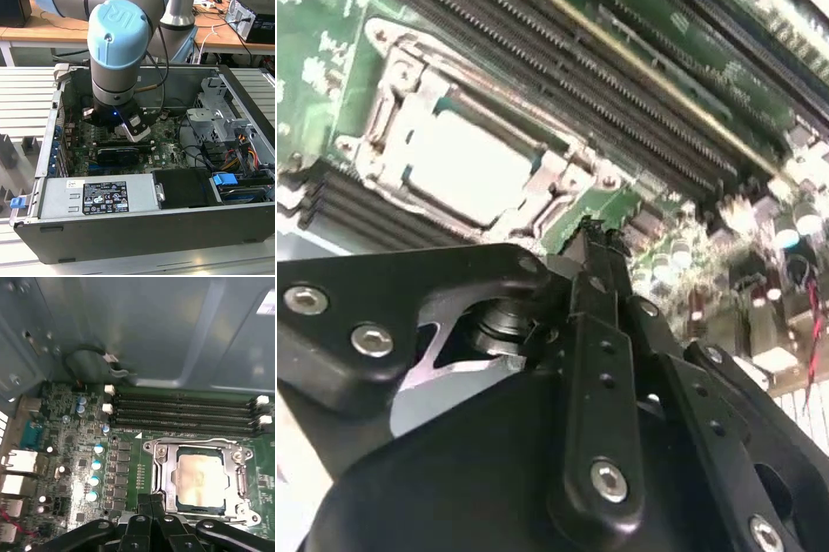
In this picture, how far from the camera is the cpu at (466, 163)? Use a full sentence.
The cpu at (466, 163) has a depth from the camera of 17.8 centimetres.

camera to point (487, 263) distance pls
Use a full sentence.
In this image, the depth of point (487, 263) is roughly 10.3 centimetres.

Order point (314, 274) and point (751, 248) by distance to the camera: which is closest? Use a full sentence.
Between point (314, 274) and point (751, 248), the one more in the foreground is point (314, 274).

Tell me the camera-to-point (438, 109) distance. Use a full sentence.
Point (438, 109) has a depth from the camera of 16.4 centimetres.

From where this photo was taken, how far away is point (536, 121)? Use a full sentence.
From where the picture was taken, point (536, 121) is about 16.5 centimetres away.

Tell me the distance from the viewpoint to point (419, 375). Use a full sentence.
Point (419, 375) appears at a camera distance of 9.3 centimetres.

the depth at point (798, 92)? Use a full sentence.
The range from the camera to point (798, 92) is 13.1 centimetres.

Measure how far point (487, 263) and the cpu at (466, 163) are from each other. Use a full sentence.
From point (487, 263) to the cpu at (466, 163) it is 8.8 centimetres.

